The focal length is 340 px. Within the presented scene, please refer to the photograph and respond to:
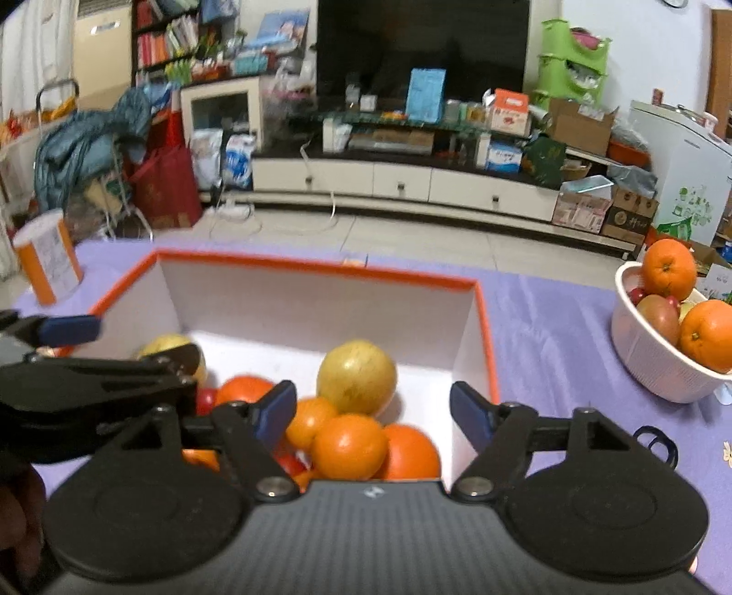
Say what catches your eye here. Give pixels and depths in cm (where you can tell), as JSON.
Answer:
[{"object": "white basket", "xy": [659, 366], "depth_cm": 25.1}, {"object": "orange-rimmed white box", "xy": [320, 273], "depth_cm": 26.1}, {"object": "black ring", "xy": [657, 438]}, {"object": "purple tablecloth", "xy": [549, 330], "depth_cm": 36.0}]

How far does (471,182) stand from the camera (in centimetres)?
133.4

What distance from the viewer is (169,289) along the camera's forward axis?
0.967ft

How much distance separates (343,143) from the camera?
138.7cm

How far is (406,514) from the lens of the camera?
49 mm

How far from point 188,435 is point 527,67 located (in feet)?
6.787

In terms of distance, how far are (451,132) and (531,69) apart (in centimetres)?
72.6

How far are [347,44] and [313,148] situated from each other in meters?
0.584

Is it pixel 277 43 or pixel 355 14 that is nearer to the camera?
pixel 355 14

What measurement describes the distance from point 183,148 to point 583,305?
162.0 centimetres

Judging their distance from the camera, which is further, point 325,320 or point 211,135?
point 211,135

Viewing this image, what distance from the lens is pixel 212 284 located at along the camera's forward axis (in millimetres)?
283

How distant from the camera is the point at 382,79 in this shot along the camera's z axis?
140.1 cm

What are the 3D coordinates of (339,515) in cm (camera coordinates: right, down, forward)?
(-0.6, 3.5, 4.8)

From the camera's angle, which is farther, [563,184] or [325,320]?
[563,184]

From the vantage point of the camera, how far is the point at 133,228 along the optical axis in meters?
1.270

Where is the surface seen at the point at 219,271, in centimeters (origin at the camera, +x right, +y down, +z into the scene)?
(-13.7, -2.9, 27.3)

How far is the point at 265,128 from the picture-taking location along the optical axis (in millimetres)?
1440
